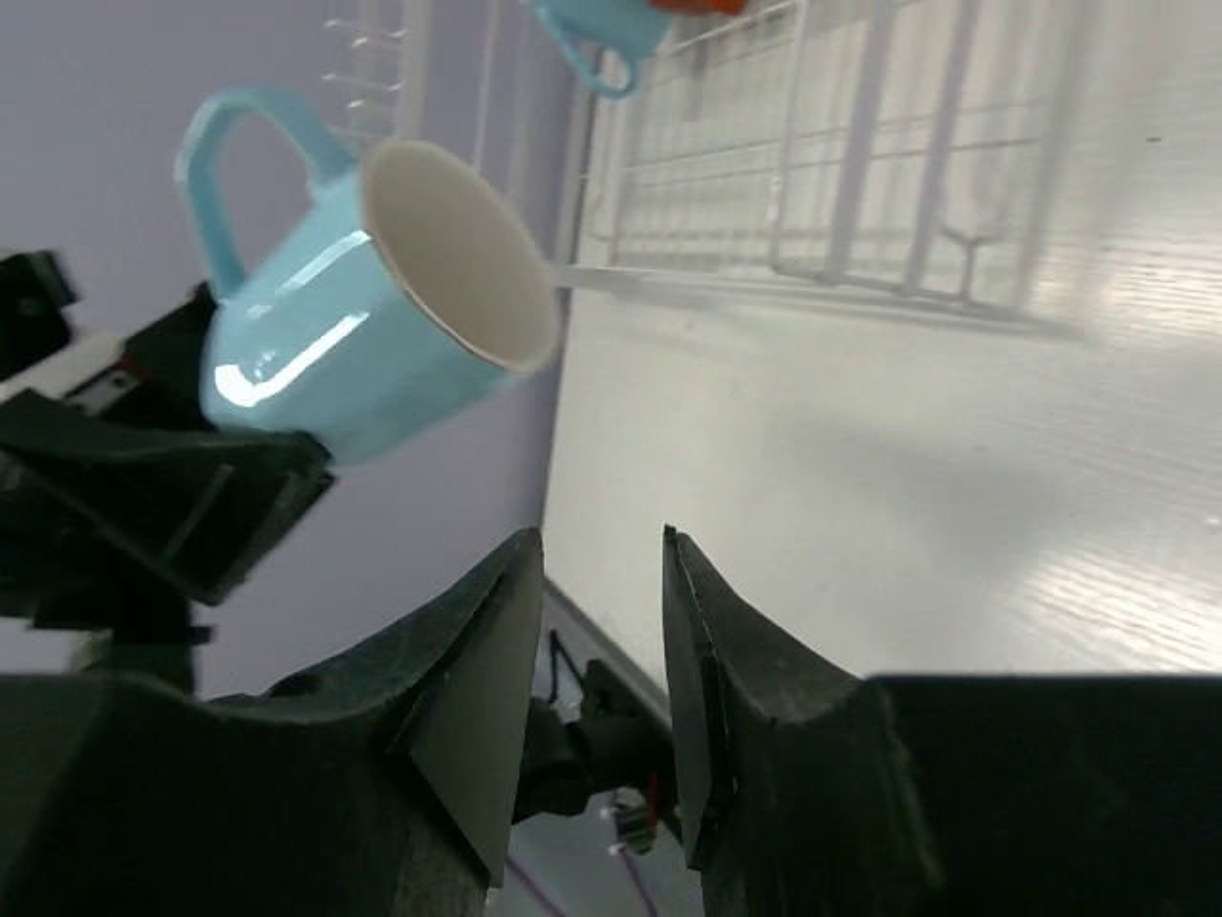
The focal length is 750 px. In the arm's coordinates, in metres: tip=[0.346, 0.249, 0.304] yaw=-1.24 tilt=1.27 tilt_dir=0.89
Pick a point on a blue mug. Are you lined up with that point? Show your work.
Blue mug: at (405, 297)
Where the gripper would land, going straight down: right of the picture
Gap right in the picture ≈ -0.073 m
Gap up in the picture ≈ 0.065 m
Picture right, in the arm's axes = (cos(yaw), sin(yaw)) = (cos(-1.24), sin(-1.24)) = (0.325, -0.946)
Picture up, in the arm's axes = (-sin(yaw), cos(yaw)) = (0.946, 0.325)
Move = gap right * picture right + gap up * picture up = -0.073 * (0.325, -0.946) + 0.065 * (0.946, 0.325) = (0.038, 0.090) m
New position = tip + move = (0.346, 0.249) + (0.038, 0.090) = (0.384, 0.339) m
Length of the move = sqrt(0.038^2 + 0.090^2) = 0.098 m
Lined up (within 0.02 m)? 0.098 >= 0.02, so no
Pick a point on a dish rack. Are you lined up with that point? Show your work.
Dish rack: at (804, 148)
Where the gripper would land, going straight down: right of the picture
Gap right in the picture ≈ -0.233 m
Gap up in the picture ≈ 0.247 m
Picture right, in the arm's axes = (cos(yaw), sin(yaw)) = (cos(-1.24), sin(-1.24)) = (0.325, -0.946)
Picture up, in the arm's axes = (-sin(yaw), cos(yaw)) = (0.946, 0.325)
Move = gap right * picture right + gap up * picture up = -0.233 * (0.325, -0.946) + 0.247 * (0.946, 0.325) = (0.158, 0.301) m
New position = tip + move = (0.346, 0.249) + (0.158, 0.301) = (0.504, 0.550) m
Length of the move = sqrt(0.158^2 + 0.301^2) = 0.340 m
Lined up (within 0.02 m)? 0.340 >= 0.02, so no
